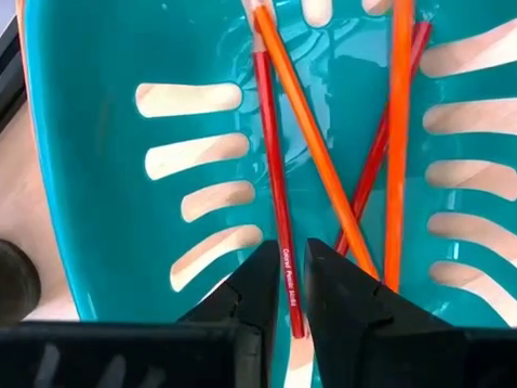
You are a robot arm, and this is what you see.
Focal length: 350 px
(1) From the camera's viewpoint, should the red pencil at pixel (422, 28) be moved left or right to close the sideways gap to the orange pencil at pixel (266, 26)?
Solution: left
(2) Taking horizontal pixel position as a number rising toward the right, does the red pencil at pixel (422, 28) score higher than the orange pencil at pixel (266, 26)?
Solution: yes
